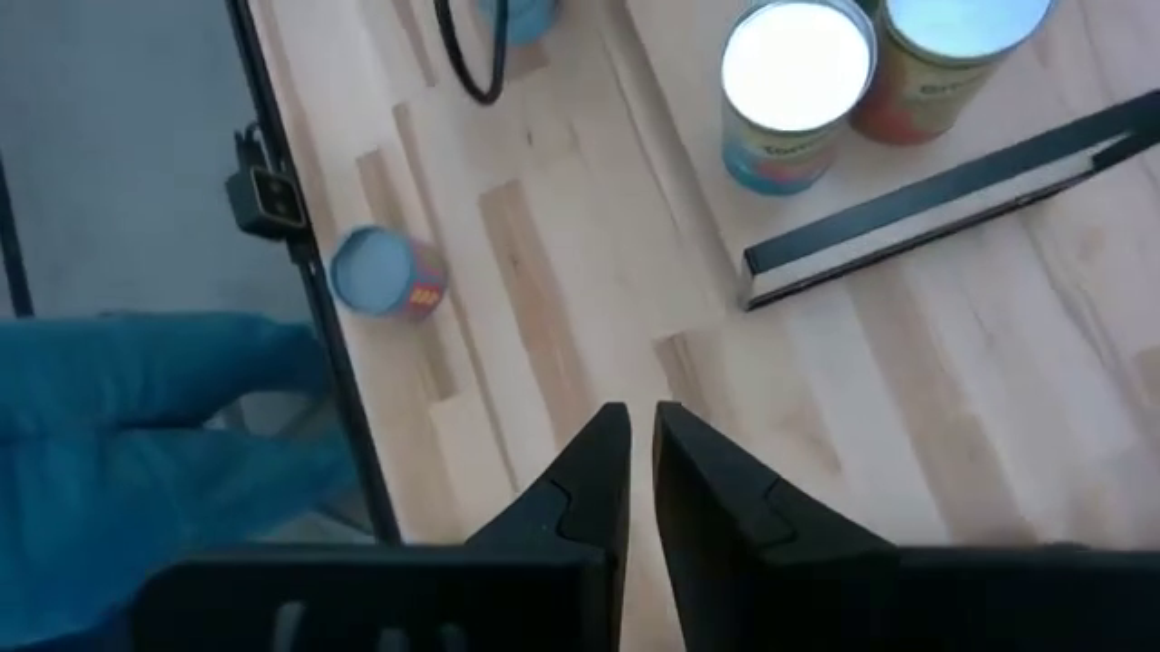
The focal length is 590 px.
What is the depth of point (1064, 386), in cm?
35.0
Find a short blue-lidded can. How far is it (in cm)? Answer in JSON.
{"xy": [800, 57], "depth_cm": 26.5}
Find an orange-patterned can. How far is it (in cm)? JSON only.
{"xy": [948, 38], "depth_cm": 24.9}
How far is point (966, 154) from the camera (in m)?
0.332
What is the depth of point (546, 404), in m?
0.428
